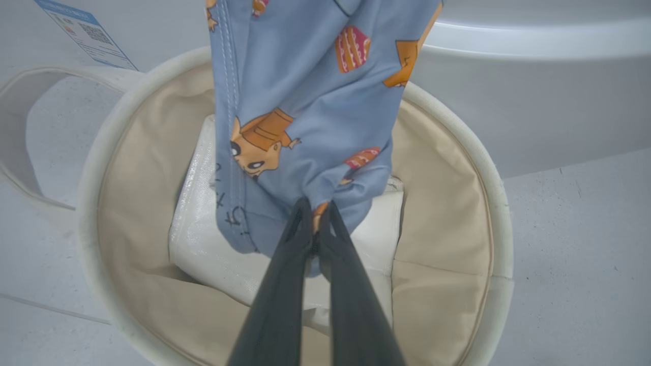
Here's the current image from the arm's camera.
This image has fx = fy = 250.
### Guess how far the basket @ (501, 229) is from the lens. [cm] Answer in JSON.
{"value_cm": 18.9}

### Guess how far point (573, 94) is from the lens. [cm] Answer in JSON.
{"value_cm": 16.0}

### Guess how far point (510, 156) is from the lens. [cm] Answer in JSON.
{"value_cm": 26.0}

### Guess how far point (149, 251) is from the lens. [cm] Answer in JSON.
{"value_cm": 20.8}

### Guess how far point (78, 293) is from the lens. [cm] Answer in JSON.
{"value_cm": 29.6}

